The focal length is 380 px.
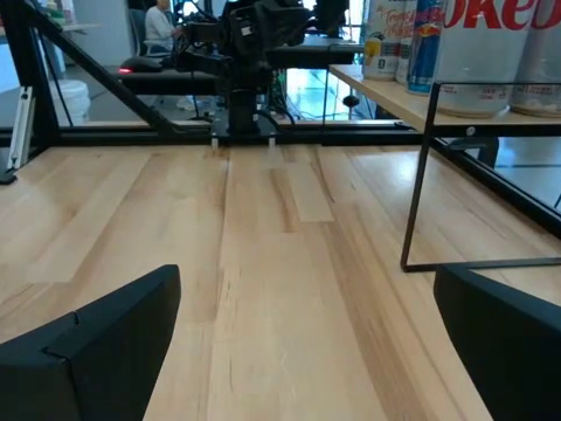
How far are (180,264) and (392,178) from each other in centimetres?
37.6

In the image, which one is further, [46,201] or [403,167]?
[403,167]

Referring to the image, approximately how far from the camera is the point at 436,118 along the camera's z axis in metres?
0.33

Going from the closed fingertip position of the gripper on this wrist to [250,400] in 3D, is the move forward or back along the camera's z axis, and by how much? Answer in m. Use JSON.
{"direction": "forward", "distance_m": 0.154}

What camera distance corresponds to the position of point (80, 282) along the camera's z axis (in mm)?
367

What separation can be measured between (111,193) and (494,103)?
0.48 meters

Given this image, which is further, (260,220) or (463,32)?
(260,220)

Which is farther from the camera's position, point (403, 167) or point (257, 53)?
point (403, 167)

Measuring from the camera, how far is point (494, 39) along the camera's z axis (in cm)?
30.5

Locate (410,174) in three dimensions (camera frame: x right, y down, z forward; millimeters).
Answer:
(215, -59, 628)

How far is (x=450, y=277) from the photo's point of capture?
9.9cm

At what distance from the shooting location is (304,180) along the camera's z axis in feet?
1.96

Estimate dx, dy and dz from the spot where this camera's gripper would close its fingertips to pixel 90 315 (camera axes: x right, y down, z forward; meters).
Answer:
(-0.046, 0.001, -0.037)

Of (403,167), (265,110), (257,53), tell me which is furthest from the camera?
(265,110)

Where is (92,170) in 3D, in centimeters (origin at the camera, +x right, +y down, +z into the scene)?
(-30.7, -6.6, 61.3)

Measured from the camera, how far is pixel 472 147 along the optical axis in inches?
27.08

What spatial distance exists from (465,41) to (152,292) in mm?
332

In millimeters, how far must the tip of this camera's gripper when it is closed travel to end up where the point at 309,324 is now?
234

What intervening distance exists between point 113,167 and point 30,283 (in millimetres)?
301

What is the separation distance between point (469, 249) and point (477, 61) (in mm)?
217

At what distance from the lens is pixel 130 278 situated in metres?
0.38

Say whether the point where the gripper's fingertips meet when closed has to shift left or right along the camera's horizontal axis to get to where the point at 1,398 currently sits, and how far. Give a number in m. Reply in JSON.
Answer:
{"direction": "left", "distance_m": 0.044}

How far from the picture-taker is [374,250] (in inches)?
16.99

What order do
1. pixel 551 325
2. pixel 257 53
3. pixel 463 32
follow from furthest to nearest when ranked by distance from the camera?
pixel 257 53
pixel 463 32
pixel 551 325

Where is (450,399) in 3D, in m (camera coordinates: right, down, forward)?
(0.122, 0.135, 0.270)

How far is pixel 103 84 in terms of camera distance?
656mm
